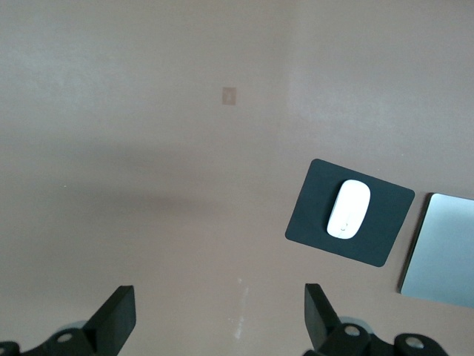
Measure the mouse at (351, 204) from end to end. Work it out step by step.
True span ≈ 10.9 cm
Edges: (339, 238), (359, 182)
Apparent span = √((359 − 339)² + (238 − 182)²) = 59 px
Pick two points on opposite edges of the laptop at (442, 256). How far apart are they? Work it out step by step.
True span ≈ 21.2 cm
Edges: (435, 301), (453, 196)
Apparent span = √((453 − 435)² + (301 − 196)²) = 107 px
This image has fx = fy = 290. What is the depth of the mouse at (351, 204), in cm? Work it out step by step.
Depth = focal length × true span / apparent span = 290 × 10.9 / 59 = 53.6 cm
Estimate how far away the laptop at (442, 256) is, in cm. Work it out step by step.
Depth = focal length × true span / apparent span = 290 × 21.2 / 107 = 57.5 cm
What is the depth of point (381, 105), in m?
0.50
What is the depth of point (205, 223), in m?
0.54
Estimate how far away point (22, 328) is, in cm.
58.8
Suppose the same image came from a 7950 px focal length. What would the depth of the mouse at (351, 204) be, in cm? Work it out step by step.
Depth = focal length × true span / apparent span = 7950 × 10.9 / 59 = 1468.7 cm
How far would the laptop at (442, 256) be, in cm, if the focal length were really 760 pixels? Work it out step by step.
Depth = focal length × true span / apparent span = 760 × 21.2 / 107 = 150.6 cm
